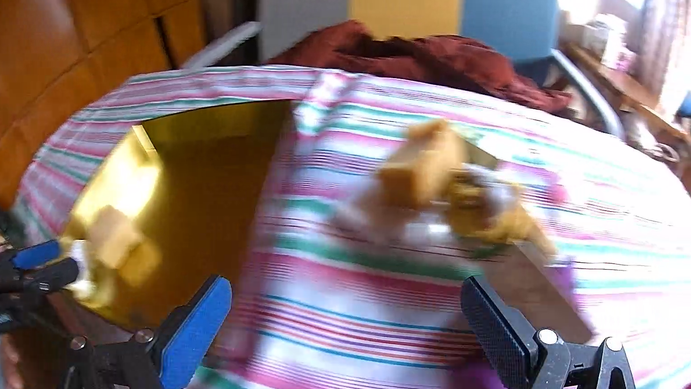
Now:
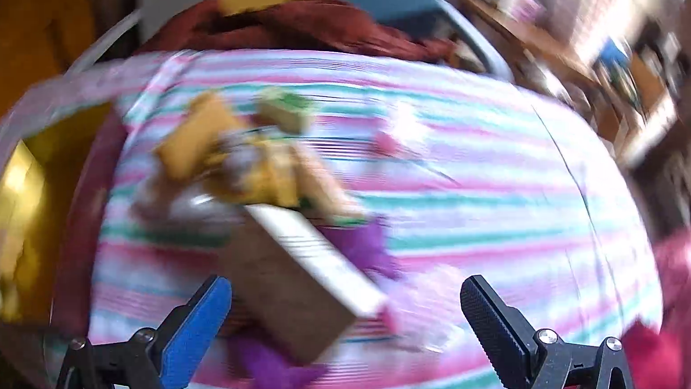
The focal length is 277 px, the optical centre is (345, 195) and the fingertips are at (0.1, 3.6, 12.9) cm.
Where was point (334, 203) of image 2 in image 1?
[547, 244]
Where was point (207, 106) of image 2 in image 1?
[446, 136]
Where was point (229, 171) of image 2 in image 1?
[485, 205]
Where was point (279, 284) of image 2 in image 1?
[539, 313]
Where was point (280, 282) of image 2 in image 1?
[540, 311]
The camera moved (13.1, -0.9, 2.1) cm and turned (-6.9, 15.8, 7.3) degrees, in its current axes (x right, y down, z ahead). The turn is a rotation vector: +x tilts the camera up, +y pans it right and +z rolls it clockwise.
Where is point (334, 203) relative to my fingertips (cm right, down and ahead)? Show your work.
In image 1: (547, 244)
Lens distortion: too large to triangulate
Depth ≈ 21.3 cm
Right of the camera = (x - centre x) · depth / focal length = (334 - 345) · 21.3 / 277 = -0.8 cm
Down from the camera = (y - centre y) · depth / focal length = (203 - 195) · 21.3 / 277 = 0.6 cm
From the fingertips = (right, down, depth) - fingertips = (-0.8, 0.6, 21.3) - (0.1, 3.6, 12.9) = (-0.9, -3.0, 8.4) cm
If I closed now, would that point be between the fingertips? no
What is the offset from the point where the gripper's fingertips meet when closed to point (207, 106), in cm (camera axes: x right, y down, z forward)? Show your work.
In image 1: (446, 136)
Lens distortion: too large to triangulate
Depth ≈ 20.4 cm
Right of the camera ≈ -11.6 cm
Down from the camera ≈ -7.5 cm
From the fingertips = (right, down, depth) - fingertips = (-11.6, -7.5, 20.4) - (0.1, 3.6, 12.9) = (-11.7, -11.1, 7.5) cm
If I closed now, would that point be between the fingertips? no
